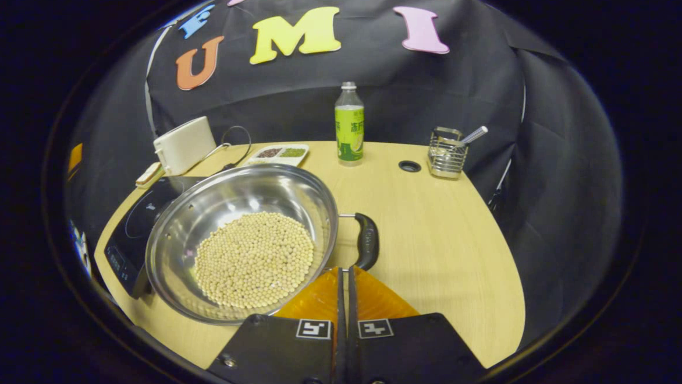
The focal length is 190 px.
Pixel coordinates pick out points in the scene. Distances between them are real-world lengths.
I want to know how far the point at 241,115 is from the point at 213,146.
Roughly 18.3 centimetres in a straight line.
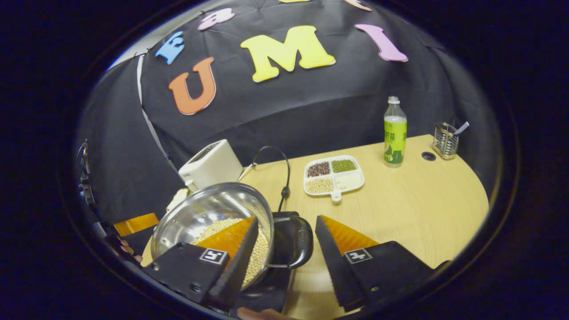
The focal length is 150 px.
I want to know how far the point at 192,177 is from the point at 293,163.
Roughly 34.2 centimetres in a straight line.
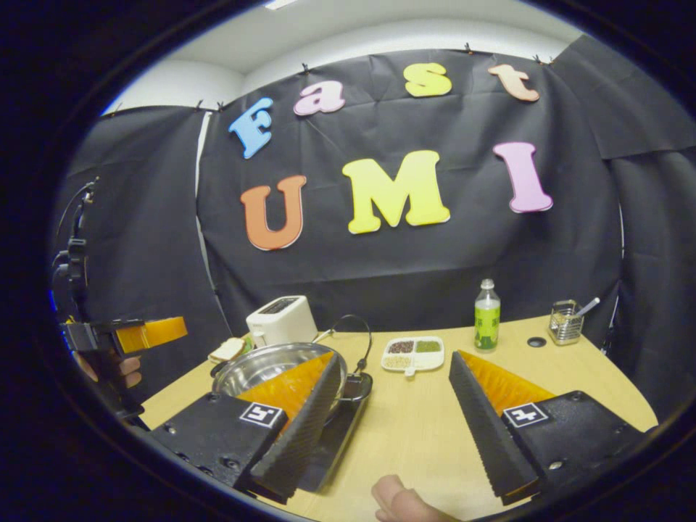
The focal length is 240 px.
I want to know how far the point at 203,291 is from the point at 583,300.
Roughly 161.9 centimetres in a straight line.
